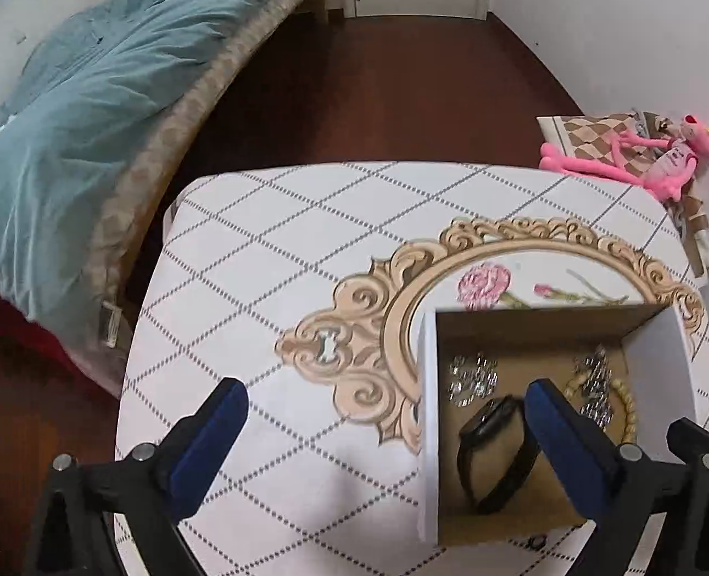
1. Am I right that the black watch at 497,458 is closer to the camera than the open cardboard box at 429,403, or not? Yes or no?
no
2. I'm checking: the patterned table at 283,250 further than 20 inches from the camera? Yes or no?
no
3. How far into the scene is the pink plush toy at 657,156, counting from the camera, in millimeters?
505 millimeters or so.
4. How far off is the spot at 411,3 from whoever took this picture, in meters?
Around 1.565 meters.
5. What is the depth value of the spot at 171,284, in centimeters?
Somewhere near 27.9 centimeters.
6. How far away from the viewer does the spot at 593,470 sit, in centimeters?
Somewhere near 5.7 centimeters.
